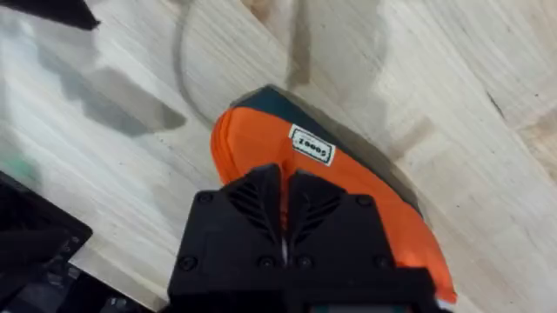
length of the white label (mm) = 36
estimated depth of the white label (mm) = 232
